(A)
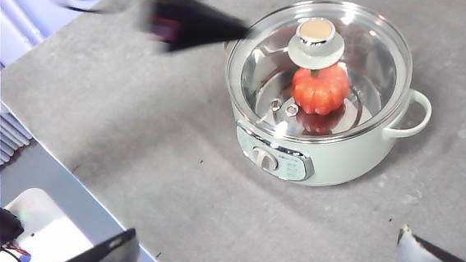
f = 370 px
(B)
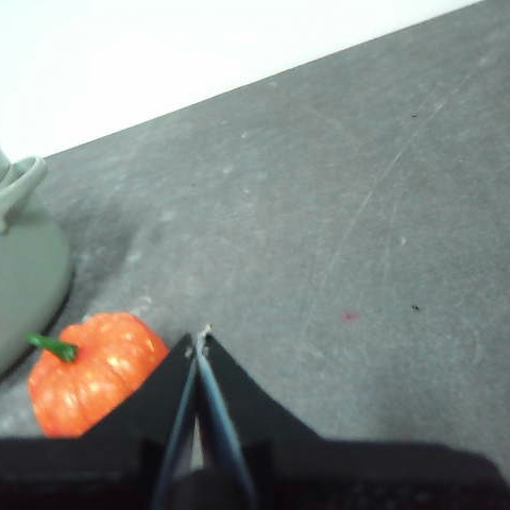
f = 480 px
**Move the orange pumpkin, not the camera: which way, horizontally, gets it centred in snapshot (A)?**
Left.

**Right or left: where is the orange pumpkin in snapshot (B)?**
Left.

